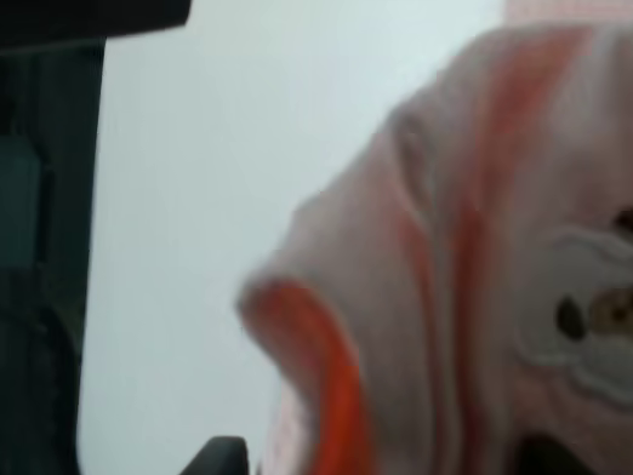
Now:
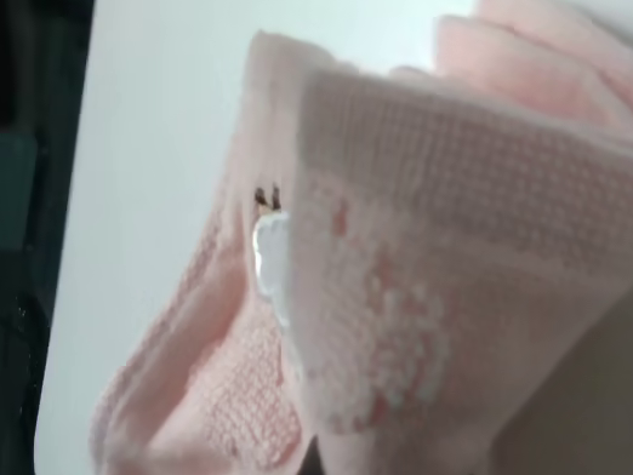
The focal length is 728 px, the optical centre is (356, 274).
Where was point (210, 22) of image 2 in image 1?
[235, 5]
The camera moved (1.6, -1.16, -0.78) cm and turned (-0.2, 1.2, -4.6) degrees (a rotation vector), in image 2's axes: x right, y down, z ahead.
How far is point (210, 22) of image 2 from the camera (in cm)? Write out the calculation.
Same point in image 1: (235, 5)
Lens distortion: small
With the camera's turn undone = (235, 5) rotated by (0.2, -1.2, 4.6) degrees = (241, -8)
Disparity in x = 241 - 210 = 31 px
Pixels from centre = 241 - 356 = -115 px
Depth = (focal length × move right - pixels from centre × move ahead) / disparity = (728 × 1.6 - (-115) × (-0.78)) / 31 = (1164.8 - 89.7) / 31 = 1075.1 / 31 = 34.7 cm
